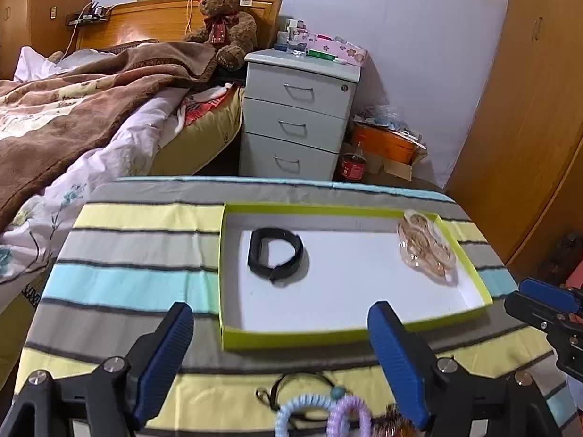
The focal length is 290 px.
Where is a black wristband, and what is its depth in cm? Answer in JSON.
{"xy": [287, 269], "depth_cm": 27.2}
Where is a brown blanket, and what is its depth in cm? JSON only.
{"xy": [85, 114], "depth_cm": 67.5}
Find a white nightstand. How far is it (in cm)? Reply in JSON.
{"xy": [297, 99], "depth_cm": 95.1}
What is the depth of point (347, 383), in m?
0.206
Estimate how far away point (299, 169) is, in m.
1.126
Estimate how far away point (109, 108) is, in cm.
67.8
